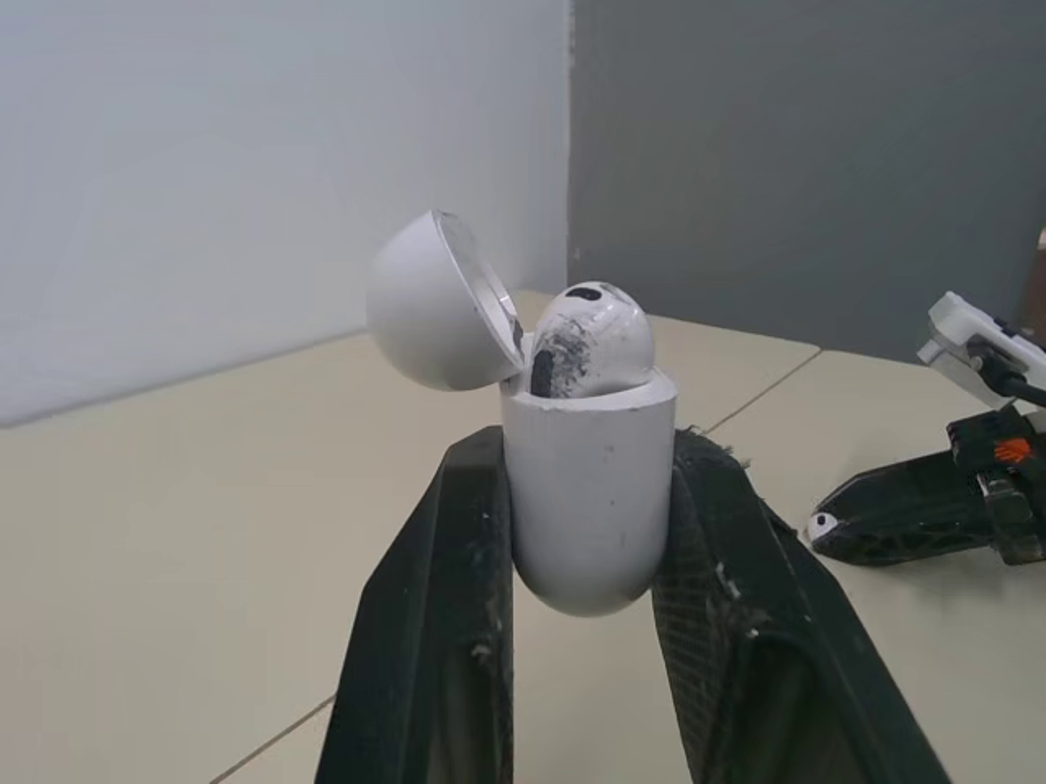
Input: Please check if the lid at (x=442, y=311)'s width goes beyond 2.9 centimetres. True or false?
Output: false
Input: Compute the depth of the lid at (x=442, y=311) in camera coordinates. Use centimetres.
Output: 7.0 centimetres
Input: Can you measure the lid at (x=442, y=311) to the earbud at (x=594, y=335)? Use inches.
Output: 0.7 inches
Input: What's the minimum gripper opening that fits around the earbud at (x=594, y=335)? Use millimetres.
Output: 14 millimetres
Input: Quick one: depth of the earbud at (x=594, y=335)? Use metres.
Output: 0.072 metres
